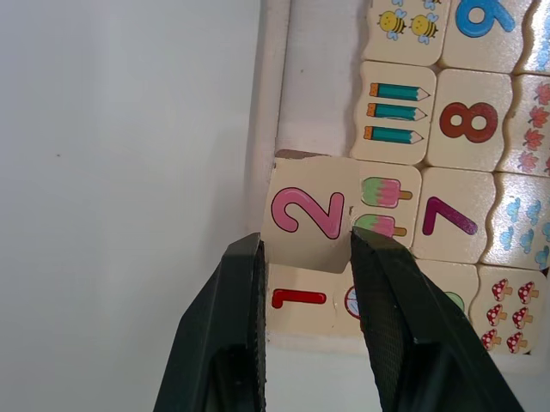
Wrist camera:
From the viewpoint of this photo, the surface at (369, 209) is 12.8 cm away.
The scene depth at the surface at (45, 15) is 12.3 cm.
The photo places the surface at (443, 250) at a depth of 12.9 cm.
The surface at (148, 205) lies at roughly 13.2 cm from the camera.
